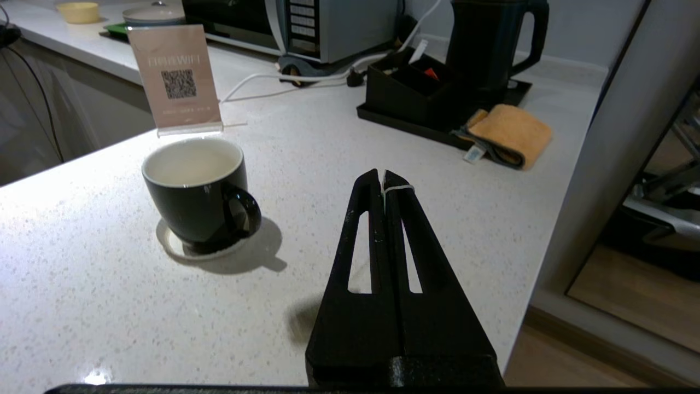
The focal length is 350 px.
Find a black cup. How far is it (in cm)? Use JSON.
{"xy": [194, 192], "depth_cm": 30.9}
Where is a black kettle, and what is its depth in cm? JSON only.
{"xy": [487, 44], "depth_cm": 64.5}
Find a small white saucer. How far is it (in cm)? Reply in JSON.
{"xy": [169, 248], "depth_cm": 37.2}
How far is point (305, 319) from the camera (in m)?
0.317
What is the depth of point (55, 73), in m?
1.144
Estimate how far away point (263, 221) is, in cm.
41.6
